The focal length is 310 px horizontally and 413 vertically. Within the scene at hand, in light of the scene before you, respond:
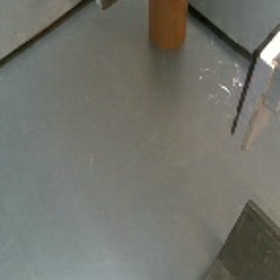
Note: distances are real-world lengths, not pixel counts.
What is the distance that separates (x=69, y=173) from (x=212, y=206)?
0.121 m

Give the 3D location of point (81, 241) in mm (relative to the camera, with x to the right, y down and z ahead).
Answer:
(-45, 58, 240)

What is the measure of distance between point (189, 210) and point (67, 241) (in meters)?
0.096

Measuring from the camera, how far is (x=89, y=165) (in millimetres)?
268

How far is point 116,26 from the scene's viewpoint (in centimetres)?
34.2

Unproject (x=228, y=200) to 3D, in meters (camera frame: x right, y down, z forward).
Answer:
(0.072, 0.037, 0.250)

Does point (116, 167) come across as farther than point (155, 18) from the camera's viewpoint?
No

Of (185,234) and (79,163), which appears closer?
(185,234)

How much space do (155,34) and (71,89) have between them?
9.6 cm

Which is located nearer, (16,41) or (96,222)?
(96,222)

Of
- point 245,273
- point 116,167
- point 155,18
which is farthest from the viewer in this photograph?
point 155,18

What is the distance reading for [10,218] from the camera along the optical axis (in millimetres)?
250

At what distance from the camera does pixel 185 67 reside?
313 millimetres

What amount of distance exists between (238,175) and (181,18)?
12.8cm

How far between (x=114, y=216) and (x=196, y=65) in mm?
146

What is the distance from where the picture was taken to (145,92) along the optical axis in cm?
30.0

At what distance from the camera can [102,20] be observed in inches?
13.64

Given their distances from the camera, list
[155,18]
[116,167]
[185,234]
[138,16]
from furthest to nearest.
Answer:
[138,16], [155,18], [116,167], [185,234]

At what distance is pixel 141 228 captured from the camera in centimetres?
24.3

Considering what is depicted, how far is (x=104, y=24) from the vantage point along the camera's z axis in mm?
344

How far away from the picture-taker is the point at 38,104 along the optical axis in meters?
0.298

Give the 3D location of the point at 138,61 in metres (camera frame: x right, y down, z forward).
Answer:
(-0.002, -0.062, 0.318)

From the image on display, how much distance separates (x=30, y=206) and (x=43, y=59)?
125 mm
